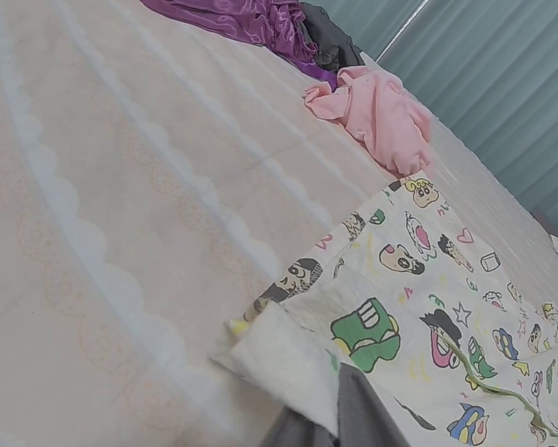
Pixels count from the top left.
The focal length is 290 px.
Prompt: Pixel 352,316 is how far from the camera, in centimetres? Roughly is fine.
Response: Roughly 14 centimetres.

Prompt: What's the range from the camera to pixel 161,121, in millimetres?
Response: About 205 millimetres from the camera.

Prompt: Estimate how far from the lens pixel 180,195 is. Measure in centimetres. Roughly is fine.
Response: It's roughly 17 centimetres from the lens.

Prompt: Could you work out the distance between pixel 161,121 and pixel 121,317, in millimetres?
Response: I'd say 147 millimetres.

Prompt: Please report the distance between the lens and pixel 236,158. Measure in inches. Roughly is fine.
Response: Somewhere near 9 inches.

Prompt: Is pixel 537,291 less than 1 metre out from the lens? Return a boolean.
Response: True

